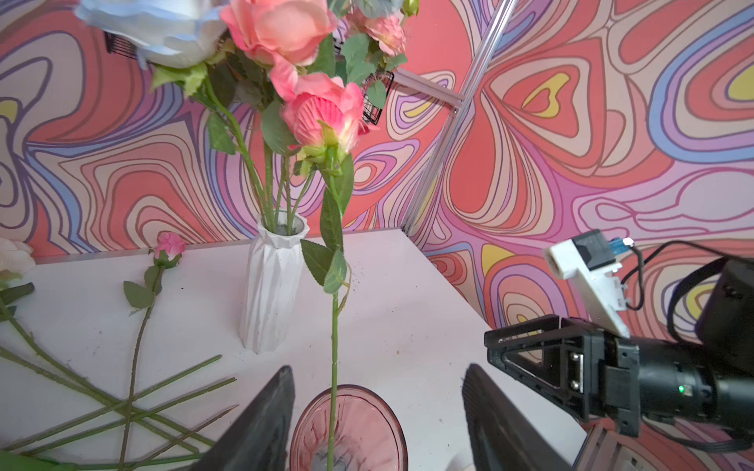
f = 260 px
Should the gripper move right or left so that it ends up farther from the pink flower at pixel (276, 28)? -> right
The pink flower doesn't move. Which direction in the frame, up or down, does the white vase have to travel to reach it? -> up
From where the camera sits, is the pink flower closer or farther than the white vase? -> closer
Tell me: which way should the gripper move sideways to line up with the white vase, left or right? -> left
